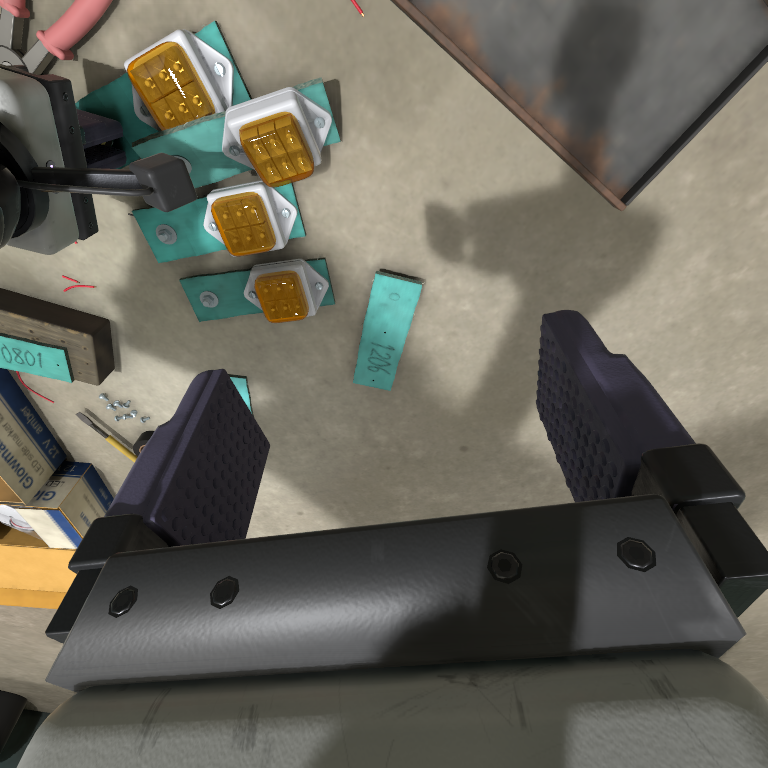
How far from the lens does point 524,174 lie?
33.4 cm

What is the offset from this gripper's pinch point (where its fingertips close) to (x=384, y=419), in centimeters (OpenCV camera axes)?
(0.0, 4.5, 39.1)

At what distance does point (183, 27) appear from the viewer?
284 mm

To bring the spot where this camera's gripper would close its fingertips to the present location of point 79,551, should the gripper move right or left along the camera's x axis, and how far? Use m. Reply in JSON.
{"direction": "left", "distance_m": 0.063}

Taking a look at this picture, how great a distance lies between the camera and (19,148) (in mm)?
218

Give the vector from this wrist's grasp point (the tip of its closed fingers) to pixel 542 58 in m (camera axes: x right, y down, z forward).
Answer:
(0.064, -0.135, 0.035)

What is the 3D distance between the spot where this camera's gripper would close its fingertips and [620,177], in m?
0.162

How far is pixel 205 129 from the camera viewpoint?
291 mm

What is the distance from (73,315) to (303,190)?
286mm

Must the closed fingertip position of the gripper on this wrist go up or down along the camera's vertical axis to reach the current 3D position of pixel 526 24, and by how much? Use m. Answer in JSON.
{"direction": "up", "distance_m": 0.144}

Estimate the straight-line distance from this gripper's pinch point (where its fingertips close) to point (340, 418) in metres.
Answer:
0.399

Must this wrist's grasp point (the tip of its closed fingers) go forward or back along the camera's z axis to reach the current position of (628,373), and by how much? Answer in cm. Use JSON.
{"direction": "back", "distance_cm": 4.2}

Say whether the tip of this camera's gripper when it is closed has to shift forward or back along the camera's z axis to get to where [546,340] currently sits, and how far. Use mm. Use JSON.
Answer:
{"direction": "back", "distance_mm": 21}

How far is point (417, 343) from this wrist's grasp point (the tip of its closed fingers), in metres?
0.319

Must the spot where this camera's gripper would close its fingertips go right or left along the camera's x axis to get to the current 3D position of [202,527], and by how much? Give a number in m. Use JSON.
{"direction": "left", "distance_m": 0.047}

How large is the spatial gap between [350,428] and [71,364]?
321 mm

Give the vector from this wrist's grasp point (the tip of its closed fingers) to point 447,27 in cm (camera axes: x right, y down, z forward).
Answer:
(2.4, -14.3, 3.0)

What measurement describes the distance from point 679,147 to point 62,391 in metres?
0.647

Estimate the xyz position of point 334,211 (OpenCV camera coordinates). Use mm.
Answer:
(-44, -153, 359)

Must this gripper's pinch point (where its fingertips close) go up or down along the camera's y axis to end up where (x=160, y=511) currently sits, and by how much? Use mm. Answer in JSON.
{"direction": "down", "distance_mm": 27}
